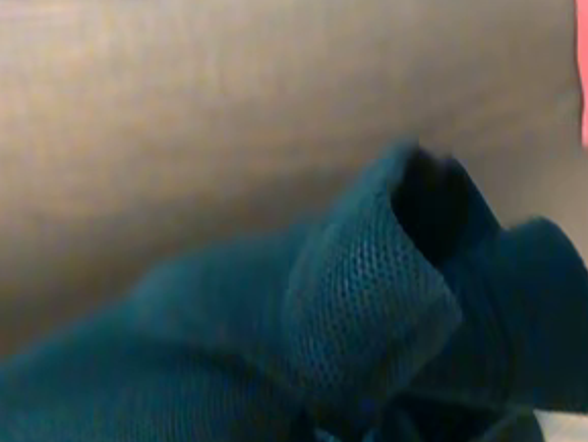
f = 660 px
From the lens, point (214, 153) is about 0.548 metres away.
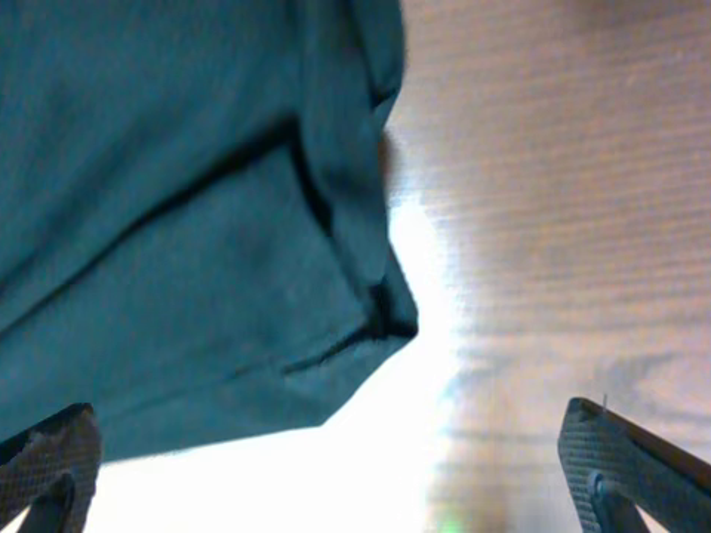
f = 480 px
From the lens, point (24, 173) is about 0.195 metres away.
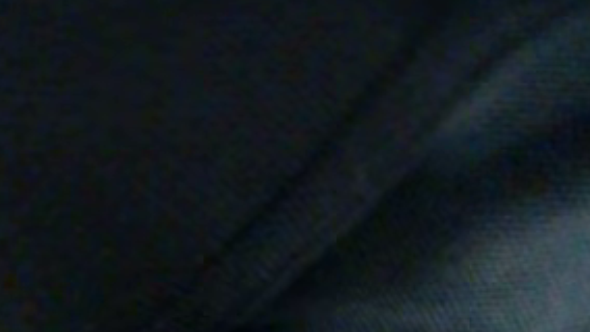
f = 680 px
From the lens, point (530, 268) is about 0.097 metres away.
